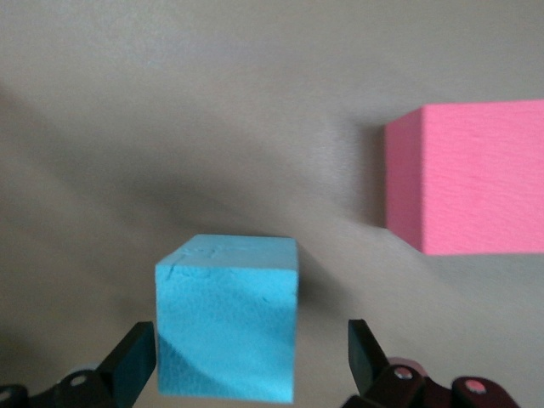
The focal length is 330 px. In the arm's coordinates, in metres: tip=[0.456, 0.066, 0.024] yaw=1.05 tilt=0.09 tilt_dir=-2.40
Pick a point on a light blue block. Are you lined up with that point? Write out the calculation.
Light blue block: pixel (227, 286)
Going straight down, the gripper lands at: (252, 325)
Error right in the picture ≈ -0.005 m
Error up in the picture ≈ 0.032 m
Picture right, in the arm's axes = (cos(yaw), sin(yaw)) = (cos(1.05), sin(1.05)) = (0.498, 0.867)
Picture up, in the arm's axes = (-sin(yaw), cos(yaw)) = (-0.867, 0.498)
Move = error right · picture right + error up · picture up = -0.005 · (0.498, 0.867) + 0.032 · (-0.867, 0.498) = (-0.030, 0.012) m
New position = tip + move = (0.456, 0.066) + (-0.030, 0.012) = (0.426, 0.078) m
Distance to move = √((-0.030)² + 0.012²) = 0.032 m
Lined up (within 0.02 m)? 0.032 ≥ 0.02, so no
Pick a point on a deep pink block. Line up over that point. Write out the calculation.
Deep pink block: pixel (465, 161)
Going straight down, the gripper lands at: (252, 325)
Error right in the picture ≈ 0.088 m
Error up in the picture ≈ 0.078 m
Picture right, in the arm's axes = (cos(yaw), sin(yaw)) = (cos(1.05), sin(1.05)) = (0.498, 0.867)
Picture up, in the arm's axes = (-sin(yaw), cos(yaw)) = (-0.867, 0.498)
Move = error right · picture right + error up · picture up = 0.088 · (0.498, 0.867) + 0.078 · (-0.867, 0.498) = (-0.024, 0.115) m
New position = tip + move = (0.456, 0.066) + (-0.024, 0.115) = (0.432, 0.181) m
Distance to move = √((-0.024)² + 0.115²) = 0.117 m
Lined up to begin with (within 0.02 m)? 0.117 ≥ 0.02, so no
